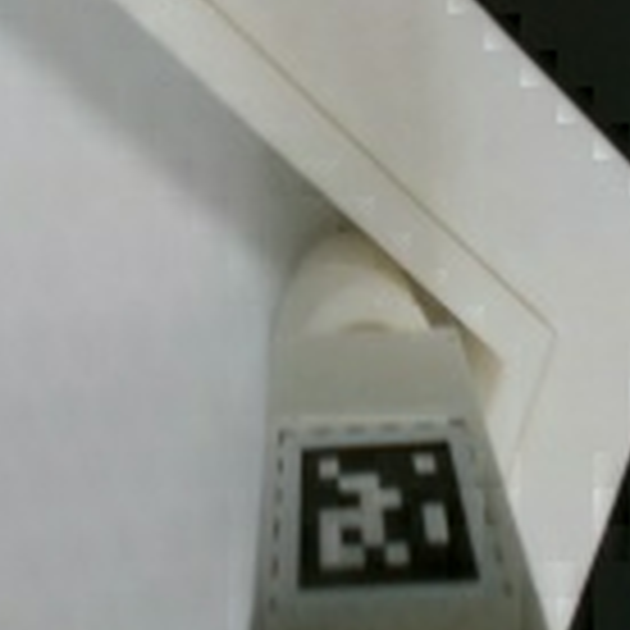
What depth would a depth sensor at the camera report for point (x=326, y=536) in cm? Roughly 7.9 cm.
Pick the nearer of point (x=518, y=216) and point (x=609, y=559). Point (x=518, y=216).
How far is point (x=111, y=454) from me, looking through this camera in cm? Roughly 15.2 cm.
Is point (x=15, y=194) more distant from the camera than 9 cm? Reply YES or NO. YES.
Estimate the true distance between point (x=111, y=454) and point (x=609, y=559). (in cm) Roughly 11.5 cm.
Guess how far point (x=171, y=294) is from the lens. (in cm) Roughly 14.8 cm.
